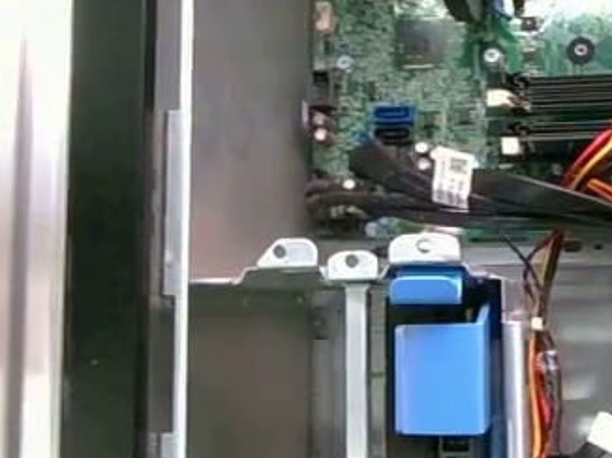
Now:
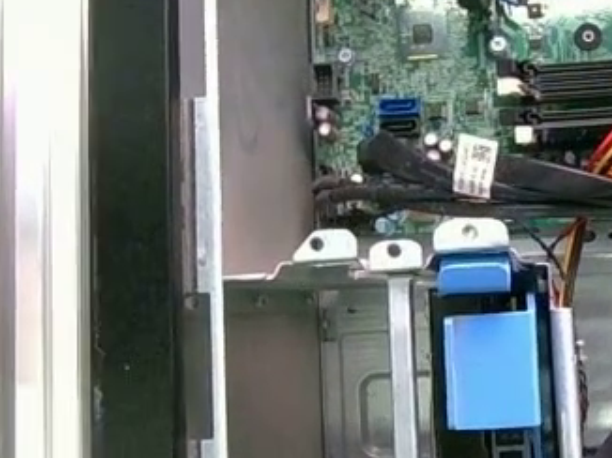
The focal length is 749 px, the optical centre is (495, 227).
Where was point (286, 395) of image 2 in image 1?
[270, 390]
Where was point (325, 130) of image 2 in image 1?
[321, 135]
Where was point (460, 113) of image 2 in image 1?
[453, 122]
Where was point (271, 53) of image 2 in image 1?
[267, 61]
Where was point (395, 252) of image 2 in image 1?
[352, 262]
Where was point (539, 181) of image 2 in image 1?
[515, 194]
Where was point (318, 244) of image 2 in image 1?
[280, 252]
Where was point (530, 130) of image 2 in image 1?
[516, 142]
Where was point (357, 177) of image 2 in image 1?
[349, 182]
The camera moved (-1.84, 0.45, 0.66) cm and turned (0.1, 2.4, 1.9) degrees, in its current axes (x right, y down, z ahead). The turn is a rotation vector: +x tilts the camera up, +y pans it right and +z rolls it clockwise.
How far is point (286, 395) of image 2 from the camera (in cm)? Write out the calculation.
Match in image 1: (270, 390)
Lens distortion: small
With the camera's turn undone = (270, 390) rotated by (-0.1, -2.4, -1.9) degrees = (241, 402)
Parallax in x = 241 - 286 = -45 px
Pixels from centre = 241 - 495 = -254 px
Depth = (focal length · move right - pixels from centre · move ahead) / parallax = (749 · (-1.84) - (-254) · 0.66) / (-45) = (-1378.16 - (-167.64)) / (-45) = -1210.52 / (-45) = 26.9 cm
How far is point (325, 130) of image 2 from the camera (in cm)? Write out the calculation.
Match in image 1: (321, 135)
Lens distortion: small
With the camera's turn undone = (321, 135) rotated by (-0.1, -2.4, -1.9) degrees = (285, 142)
Parallax in x = 285 - 325 = -40 px
Pixels from centre = 285 - 495 = -210 px
Depth = (focal length · move right - pixels from centre · move ahead) / parallax = (749 · (-1.84) - (-210) · 0.66) / (-40) = (-1378.16 - (-138.6)) / (-40) = -1239.56 / (-40) = 31.0 cm
